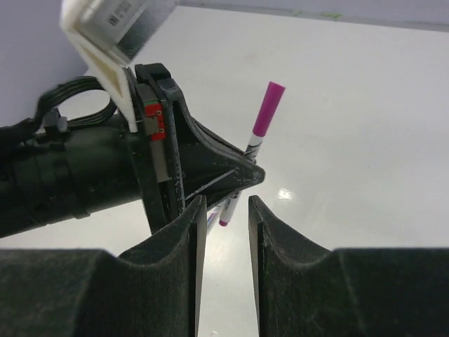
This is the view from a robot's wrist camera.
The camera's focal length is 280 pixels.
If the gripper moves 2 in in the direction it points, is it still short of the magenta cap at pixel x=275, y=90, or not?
yes
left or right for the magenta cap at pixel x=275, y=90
right
